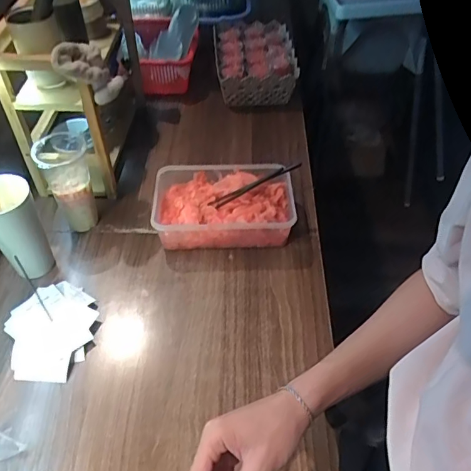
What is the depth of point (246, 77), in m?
1.22
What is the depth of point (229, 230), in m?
0.82
